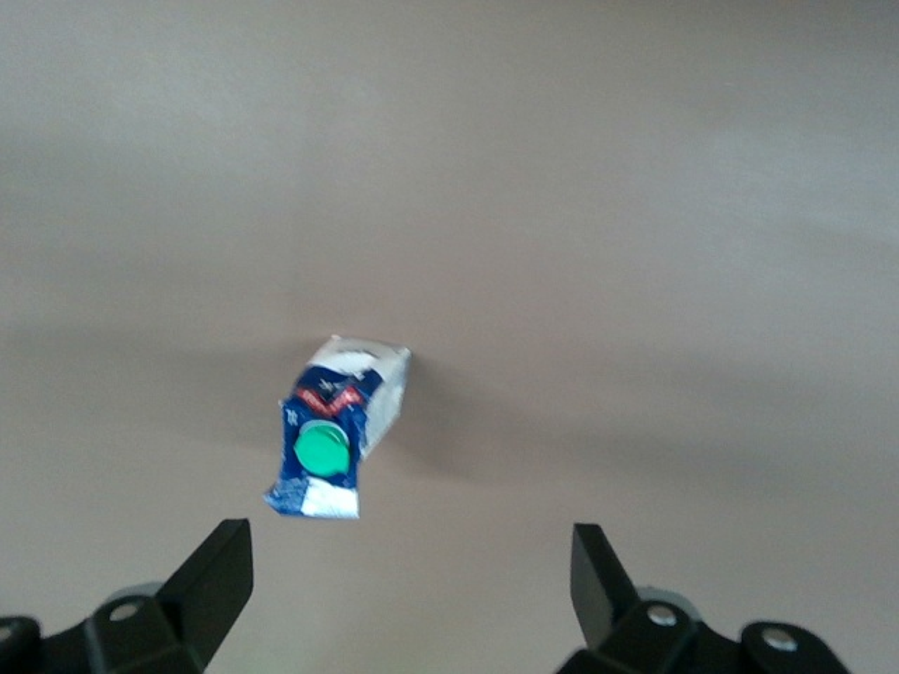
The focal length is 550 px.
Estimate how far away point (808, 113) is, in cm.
46.4
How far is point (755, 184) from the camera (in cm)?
47.9
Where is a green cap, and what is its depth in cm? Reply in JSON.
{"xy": [323, 445], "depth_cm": 34.4}
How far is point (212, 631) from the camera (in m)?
0.128
